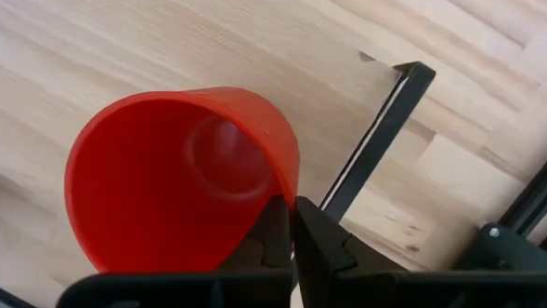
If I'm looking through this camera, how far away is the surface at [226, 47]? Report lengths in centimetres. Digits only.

19.0

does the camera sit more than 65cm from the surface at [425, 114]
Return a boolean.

false

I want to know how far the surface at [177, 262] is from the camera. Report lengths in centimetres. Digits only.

13.2

